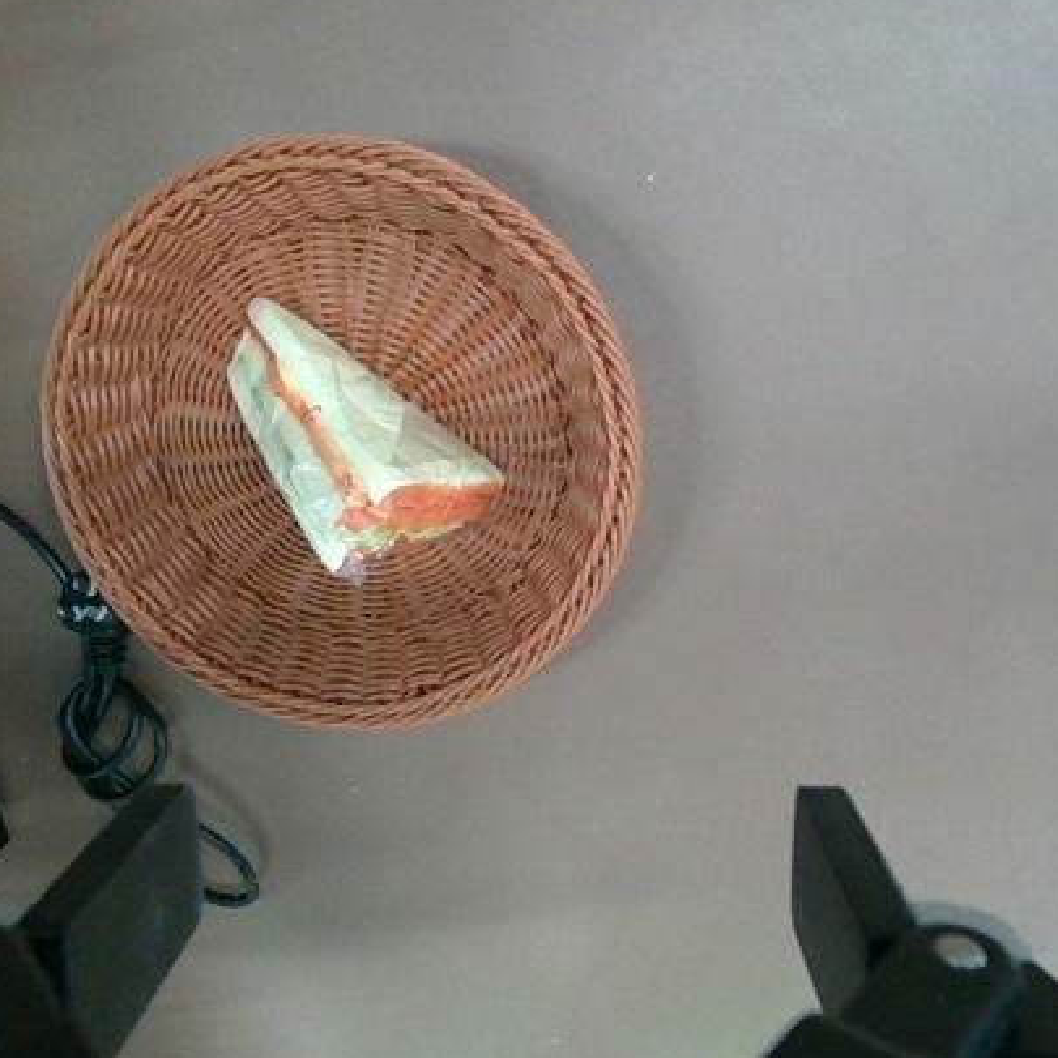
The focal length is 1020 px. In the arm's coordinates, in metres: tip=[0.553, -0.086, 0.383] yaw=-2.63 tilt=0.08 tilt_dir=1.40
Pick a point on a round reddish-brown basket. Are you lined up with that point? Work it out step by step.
Round reddish-brown basket: pixel (158, 596)
Going straight down, the gripper lands at: (584, 425)
Offset right in the picture ~ -0.222 m
Offset up in the picture ~ -0.087 m
Picture right, in the arm's axes = (cos(yaw), sin(yaw)) = (cos(-2.63), sin(-2.63)) = (-0.872, -0.490)
Picture up, in the arm's axes = (-sin(yaw), cos(yaw)) = (0.490, -0.872)
Move = offset right * picture right + offset up * picture up = -0.222 * (-0.872, -0.490) + (-0.087) * (0.490, -0.872) = (0.151, 0.185) m
Goal = tip + move = (0.553, -0.086) + (0.151, 0.185) = (0.704, 0.099) m
Distance to move = sqrt(0.151**2 + 0.185**2) = 0.239 m
Lined up (within 0.02 m)? 0.239 >= 0.02, so no
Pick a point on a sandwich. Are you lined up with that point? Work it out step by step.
Sandwich: pixel (361, 440)
Going straight down, the gripper lands at: (584, 425)
Offset right in the picture ~ -0.094 m
Offset up in the picture ~ 0.007 m
Picture right, in the arm's axes = (cos(yaw), sin(yaw)) = (cos(-2.63), sin(-2.63)) = (-0.872, -0.490)
Picture up, in the arm's axes = (-sin(yaw), cos(yaw)) = (0.490, -0.872)
Move = offset right * picture right + offset up * picture up = -0.094 * (-0.872, -0.490) + 0.007 * (0.490, -0.872) = (0.085, 0.040) m
Goal = tip + move = (0.553, -0.086) + (0.085, 0.040) = (0.638, -0.046) m
Distance to move = sqrt(0.085**2 + 0.040**2) = 0.094 m
Lined up (within 0.02 m)? 0.094 >= 0.02, so no
